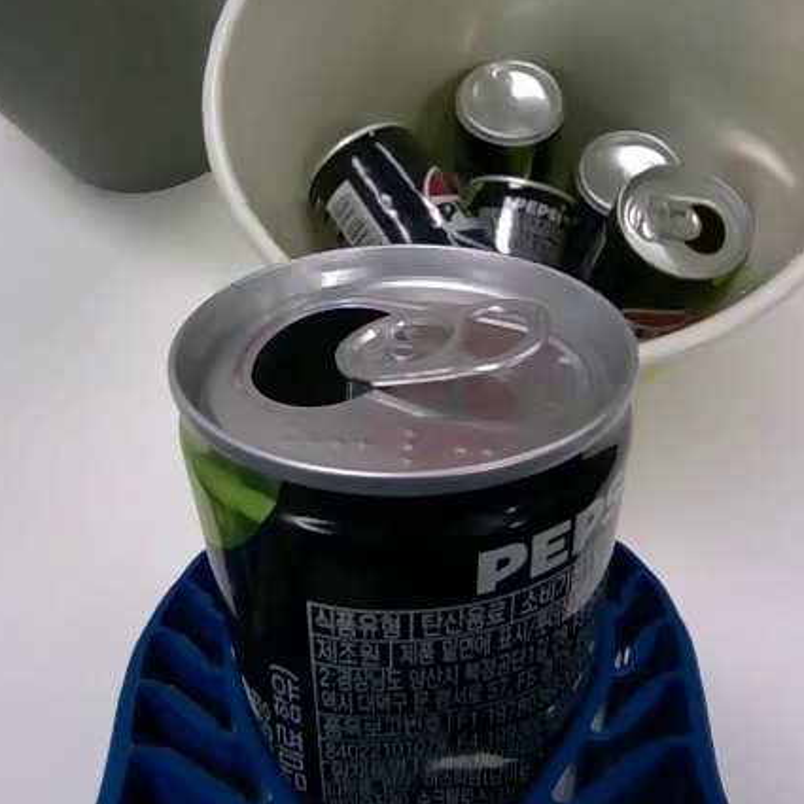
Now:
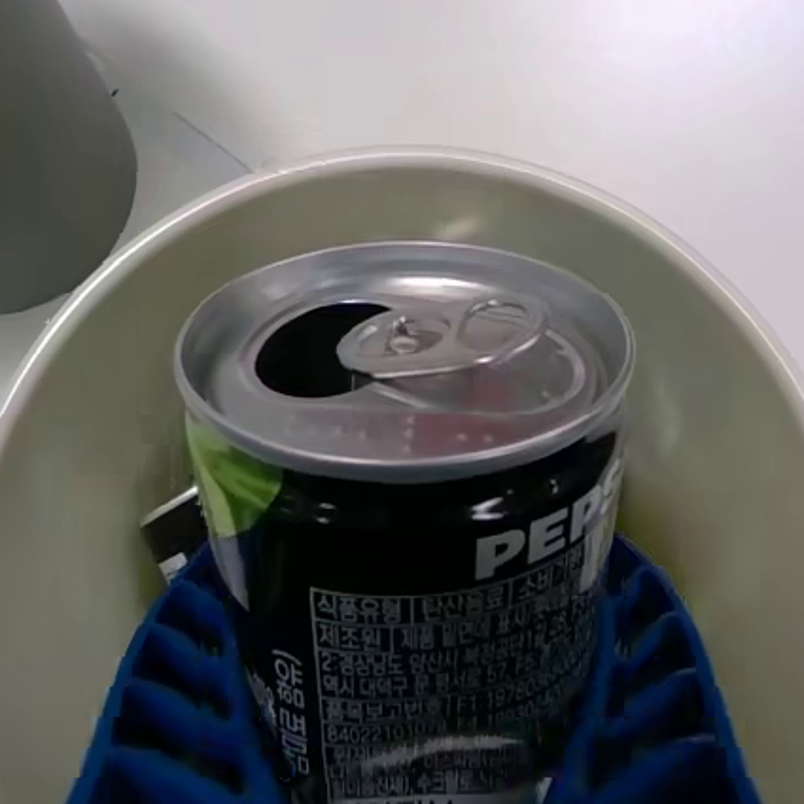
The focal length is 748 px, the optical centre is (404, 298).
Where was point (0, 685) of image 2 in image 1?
[238, 166]
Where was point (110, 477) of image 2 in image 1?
[291, 116]
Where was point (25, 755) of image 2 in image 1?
[258, 209]
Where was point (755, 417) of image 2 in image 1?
out of view
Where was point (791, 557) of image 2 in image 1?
out of view
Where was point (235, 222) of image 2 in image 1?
out of view
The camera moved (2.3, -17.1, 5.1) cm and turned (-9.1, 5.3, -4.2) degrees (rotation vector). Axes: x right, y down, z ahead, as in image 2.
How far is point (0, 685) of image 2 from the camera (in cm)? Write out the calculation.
Same point in image 1: (238, 166)
Lens distortion: small
Corrected for the turn = (238, 166) rotated by (9.1, -5.3, 4.2) degrees = (170, 18)
Parallax in y = 18 - 685 = -667 px
Pixels from centre = 18 - 298 = -280 px
Depth = (focal length × move down - pixels from centre × move ahead) / parallax = (748 × (-17.1) - (-280) × 5.1) / (-667) = (-12790.8 - (-1428)) / (-667) = -11362.8 / (-667) = 17.0 cm
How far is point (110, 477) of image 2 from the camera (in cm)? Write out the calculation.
Same point in image 1: (291, 116)
Lens distortion: small
Corrected for the turn = (291, 116) rotated by (9.1, -5.3, 4.2) degrees = (230, -32)
Parallax in y = -32 - 477 = -509 px
Pixels from centre = -32 - 298 = -330 px
Depth = (focal length × move down - pixels from centre × move ahead) / parallax = (748 × (-17.1) - (-330) × 5.1) / (-509) = (-12790.8 - (-1683)) / (-509) = -11107.8 / (-509) = 21.8 cm
